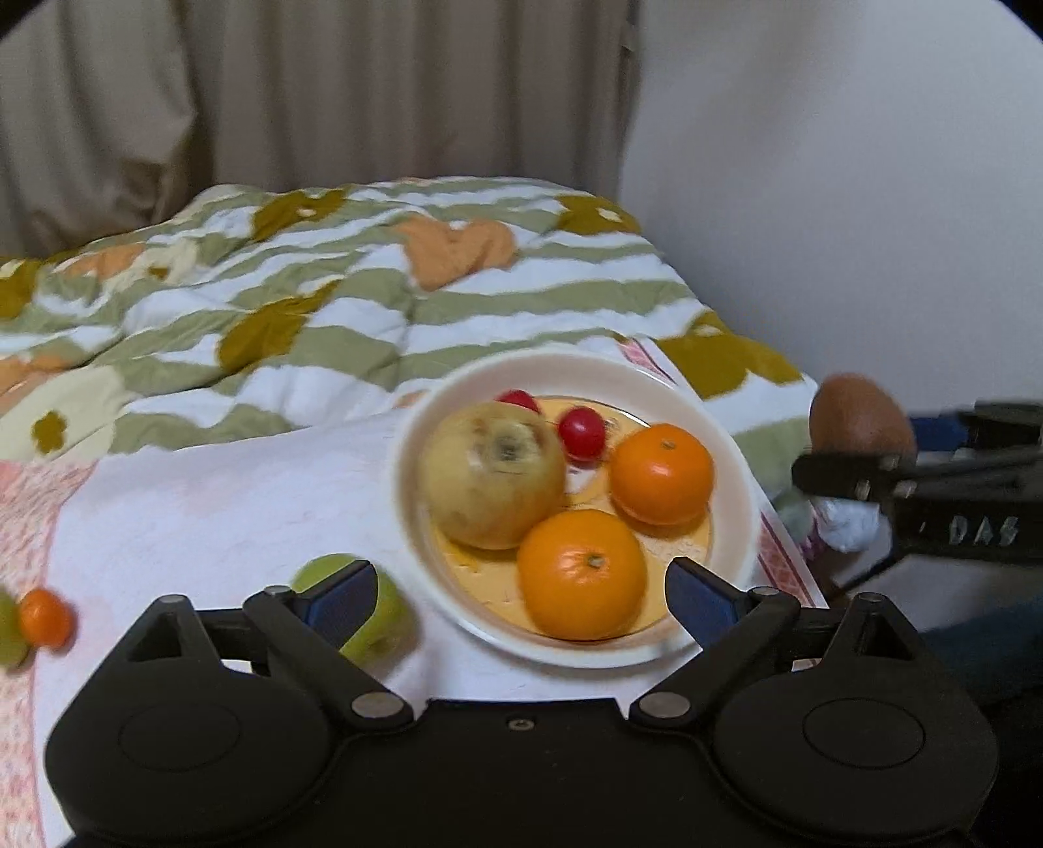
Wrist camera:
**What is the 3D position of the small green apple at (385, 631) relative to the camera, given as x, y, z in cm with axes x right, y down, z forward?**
(-5.6, 7.2, 18.6)

